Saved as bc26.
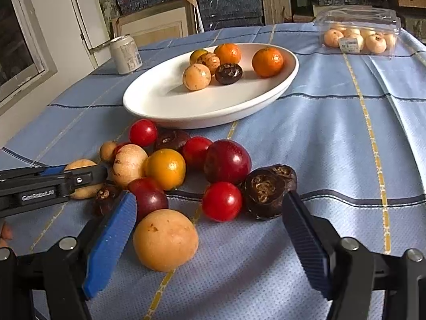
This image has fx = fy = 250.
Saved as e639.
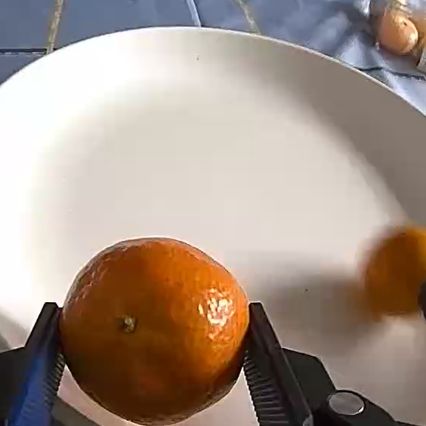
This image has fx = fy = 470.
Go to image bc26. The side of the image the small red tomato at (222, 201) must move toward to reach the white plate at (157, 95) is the left.
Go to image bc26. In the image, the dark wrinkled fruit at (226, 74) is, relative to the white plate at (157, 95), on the right.
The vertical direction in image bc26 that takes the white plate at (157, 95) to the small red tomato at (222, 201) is down.
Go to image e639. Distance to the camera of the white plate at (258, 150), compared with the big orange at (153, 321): farther.
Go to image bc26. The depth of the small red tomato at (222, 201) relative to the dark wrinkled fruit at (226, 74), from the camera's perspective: closer.
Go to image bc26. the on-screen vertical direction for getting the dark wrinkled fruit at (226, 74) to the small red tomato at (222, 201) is down
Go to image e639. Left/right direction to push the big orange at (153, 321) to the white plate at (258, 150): right.
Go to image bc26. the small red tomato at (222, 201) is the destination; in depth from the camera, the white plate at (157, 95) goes closer
